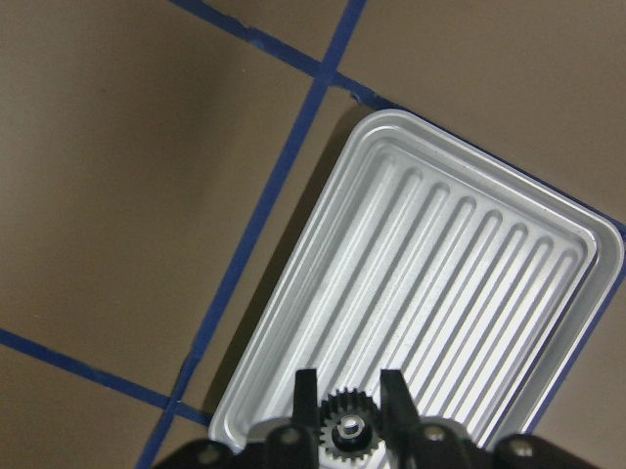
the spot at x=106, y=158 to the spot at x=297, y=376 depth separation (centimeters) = 13
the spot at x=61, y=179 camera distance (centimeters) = 28
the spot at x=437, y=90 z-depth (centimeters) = 28
